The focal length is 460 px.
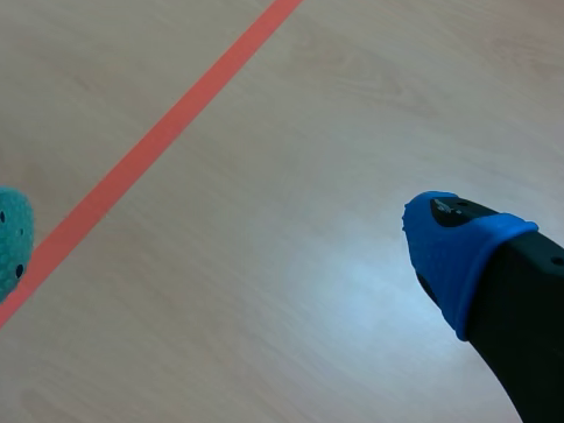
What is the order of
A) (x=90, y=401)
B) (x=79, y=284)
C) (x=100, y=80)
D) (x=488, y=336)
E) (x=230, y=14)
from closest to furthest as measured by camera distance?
(x=488, y=336) → (x=90, y=401) → (x=79, y=284) → (x=100, y=80) → (x=230, y=14)

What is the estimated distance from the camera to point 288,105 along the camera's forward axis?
1.214 feet

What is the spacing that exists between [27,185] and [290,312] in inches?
8.15

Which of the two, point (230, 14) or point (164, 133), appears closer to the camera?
point (164, 133)

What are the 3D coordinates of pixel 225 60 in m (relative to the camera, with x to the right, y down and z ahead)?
(-0.048, -0.129, 0.383)

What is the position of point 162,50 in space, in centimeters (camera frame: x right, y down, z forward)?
(-10.2, -13.8, 38.1)

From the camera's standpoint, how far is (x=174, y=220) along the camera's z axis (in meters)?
0.319

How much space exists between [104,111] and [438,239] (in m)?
0.317

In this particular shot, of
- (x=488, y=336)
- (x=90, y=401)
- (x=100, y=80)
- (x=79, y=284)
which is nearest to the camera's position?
(x=488, y=336)

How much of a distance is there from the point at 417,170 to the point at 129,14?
28.3 cm

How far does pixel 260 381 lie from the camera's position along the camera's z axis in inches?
11.13

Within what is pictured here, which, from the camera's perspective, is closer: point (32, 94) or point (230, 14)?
point (32, 94)

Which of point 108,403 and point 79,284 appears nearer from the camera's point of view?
point 108,403

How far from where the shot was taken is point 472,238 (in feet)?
0.292

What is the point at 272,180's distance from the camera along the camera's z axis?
341 mm

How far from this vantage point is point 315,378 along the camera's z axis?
0.287 m

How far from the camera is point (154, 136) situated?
0.345 m

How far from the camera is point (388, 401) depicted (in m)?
0.286

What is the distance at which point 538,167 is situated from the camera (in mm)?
369

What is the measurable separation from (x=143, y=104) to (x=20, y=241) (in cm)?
27.2

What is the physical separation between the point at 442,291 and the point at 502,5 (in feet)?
1.468

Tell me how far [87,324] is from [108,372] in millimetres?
33

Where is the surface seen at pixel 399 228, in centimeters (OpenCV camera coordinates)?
(8.4, 1.2, 33.4)
